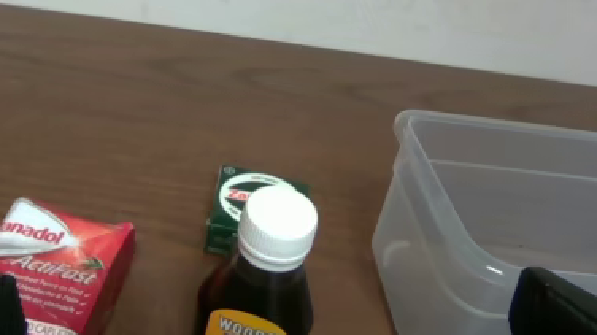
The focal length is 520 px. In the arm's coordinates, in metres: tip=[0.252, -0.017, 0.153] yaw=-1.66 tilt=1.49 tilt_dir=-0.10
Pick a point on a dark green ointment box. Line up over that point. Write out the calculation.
Dark green ointment box: pixel (238, 180)
Spot straight below the gripper: below the picture
Gap right in the picture ≈ 0.016 m
Gap up in the picture ≈ 0.208 m
Picture right, in the arm's axes = (cos(yaw), sin(yaw)) = (cos(-1.66), sin(-1.66)) = (-0.089, -0.996)
Picture up, in the arm's axes = (-sin(yaw), cos(yaw)) = (0.996, -0.089)
Move = gap right · picture right + gap up · picture up = 0.016 · (-0.089, -0.996) + 0.208 · (0.996, -0.089) = (0.206, -0.034) m
Target = tip + move = (0.252, -0.017) + (0.206, -0.034) = (0.458, -0.051) m
Distance to move = √(0.206² + (-0.034)²) = 0.209 m
Lined up to begin with (within 0.02 m)? 0.209 ≥ 0.02, so no
